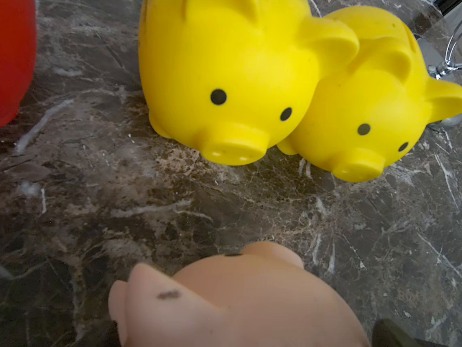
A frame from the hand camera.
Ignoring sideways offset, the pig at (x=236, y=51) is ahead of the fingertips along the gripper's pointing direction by 6.3 cm.
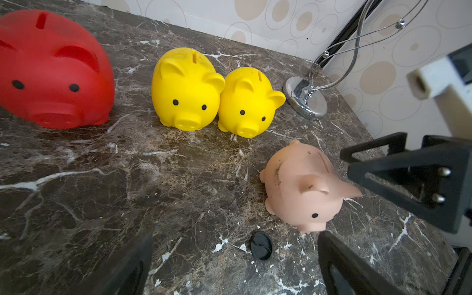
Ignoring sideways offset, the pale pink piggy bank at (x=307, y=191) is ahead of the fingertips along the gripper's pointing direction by 8.9 cm.
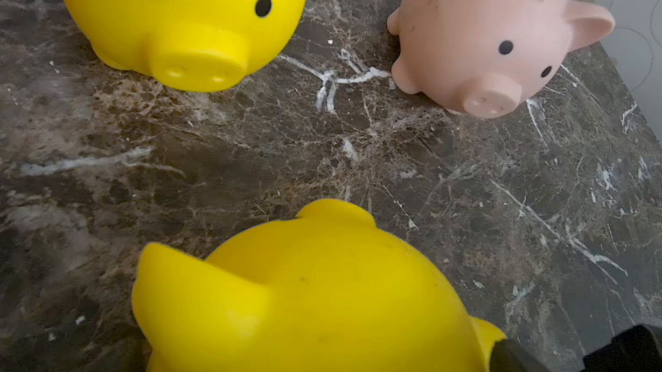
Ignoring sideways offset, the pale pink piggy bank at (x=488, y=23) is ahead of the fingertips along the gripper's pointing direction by 15.1 cm.
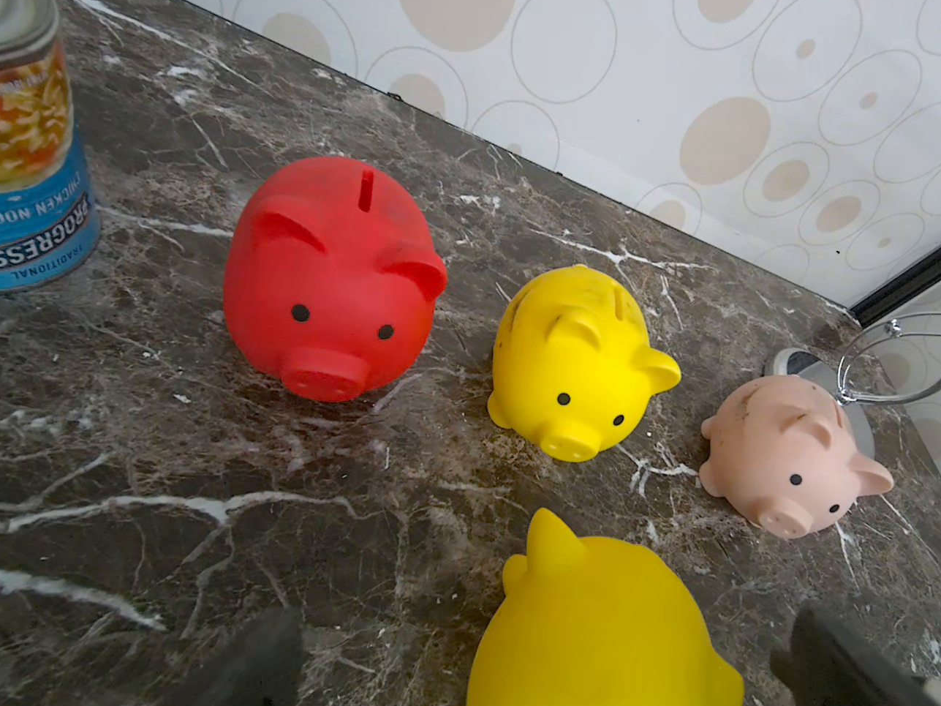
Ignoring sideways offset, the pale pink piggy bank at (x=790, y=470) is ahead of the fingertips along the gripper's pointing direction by 20.8 cm.
